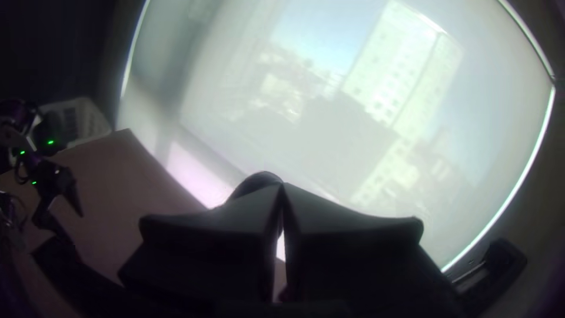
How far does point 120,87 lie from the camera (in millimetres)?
900

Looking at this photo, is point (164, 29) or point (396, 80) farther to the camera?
point (164, 29)

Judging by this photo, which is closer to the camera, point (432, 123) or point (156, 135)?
point (432, 123)

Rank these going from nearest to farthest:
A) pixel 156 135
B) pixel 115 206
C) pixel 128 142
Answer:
pixel 115 206 < pixel 128 142 < pixel 156 135

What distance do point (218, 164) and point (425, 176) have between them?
2.393 feet

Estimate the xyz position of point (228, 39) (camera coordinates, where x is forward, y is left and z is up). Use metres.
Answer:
(0.622, 0.187, 0.329)

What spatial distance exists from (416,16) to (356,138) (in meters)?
0.423

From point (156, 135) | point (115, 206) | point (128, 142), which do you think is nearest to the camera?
point (115, 206)

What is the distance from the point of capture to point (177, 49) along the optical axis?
69.9 cm

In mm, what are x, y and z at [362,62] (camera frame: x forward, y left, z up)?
(511, -222, 205)

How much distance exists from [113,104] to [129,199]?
0.890m

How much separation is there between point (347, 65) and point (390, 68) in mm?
126

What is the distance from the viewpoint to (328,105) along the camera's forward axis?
57.0cm

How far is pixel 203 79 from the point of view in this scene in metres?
0.686

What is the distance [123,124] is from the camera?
94.9 centimetres

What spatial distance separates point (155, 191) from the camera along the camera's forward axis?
0.570 m

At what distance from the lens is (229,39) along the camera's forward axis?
0.621 meters

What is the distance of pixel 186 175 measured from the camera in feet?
2.674

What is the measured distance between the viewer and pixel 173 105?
2.497ft

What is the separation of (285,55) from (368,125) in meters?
0.320

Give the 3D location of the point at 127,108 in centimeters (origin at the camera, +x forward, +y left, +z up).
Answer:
(89.8, 89.1, 15.5)

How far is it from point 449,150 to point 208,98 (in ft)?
2.744

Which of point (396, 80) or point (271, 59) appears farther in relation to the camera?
point (271, 59)
